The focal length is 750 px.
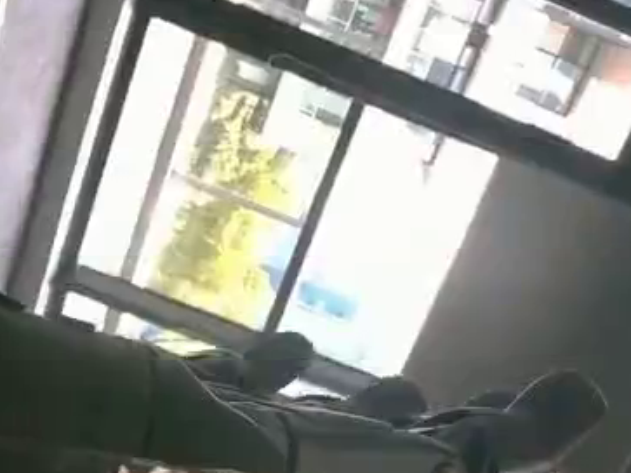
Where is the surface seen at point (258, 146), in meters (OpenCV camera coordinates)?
(-0.218, -0.356, 2.996)

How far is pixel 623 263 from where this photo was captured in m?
2.732

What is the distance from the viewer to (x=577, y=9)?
100.36 inches

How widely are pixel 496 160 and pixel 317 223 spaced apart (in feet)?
2.446

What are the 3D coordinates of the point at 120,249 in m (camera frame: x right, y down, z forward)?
(-0.803, 0.049, 3.258)

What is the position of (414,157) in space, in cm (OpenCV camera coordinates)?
(38.1, -30.3, 283.2)

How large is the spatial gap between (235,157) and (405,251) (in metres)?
0.771

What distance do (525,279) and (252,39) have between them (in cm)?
138.8

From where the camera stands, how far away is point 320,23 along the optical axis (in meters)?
2.803

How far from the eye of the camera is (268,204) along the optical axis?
3.057 metres

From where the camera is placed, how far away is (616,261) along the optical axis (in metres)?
2.737

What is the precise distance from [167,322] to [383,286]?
3.021ft

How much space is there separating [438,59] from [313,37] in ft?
1.565

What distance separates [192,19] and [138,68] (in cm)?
30.6

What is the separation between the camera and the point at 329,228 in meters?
2.999

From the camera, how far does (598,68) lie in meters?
2.613

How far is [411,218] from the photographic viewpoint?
2902 mm

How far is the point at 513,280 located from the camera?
2.864 meters
